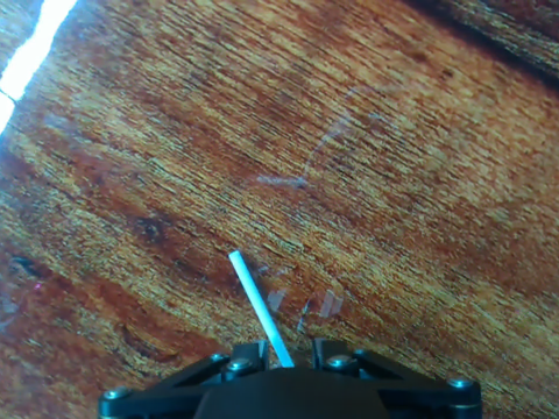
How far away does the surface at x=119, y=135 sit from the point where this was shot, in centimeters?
Roughly 26.7 centimeters.
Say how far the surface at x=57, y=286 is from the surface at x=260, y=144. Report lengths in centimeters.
Roughly 13.5 centimeters.
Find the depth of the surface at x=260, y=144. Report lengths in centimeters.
Roughly 25.8 centimeters.
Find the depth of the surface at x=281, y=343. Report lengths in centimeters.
Roughly 27.1 centimeters.
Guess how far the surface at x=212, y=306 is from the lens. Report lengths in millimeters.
Roughly 278 millimeters.
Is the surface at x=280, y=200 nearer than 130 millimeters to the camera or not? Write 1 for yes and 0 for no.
0
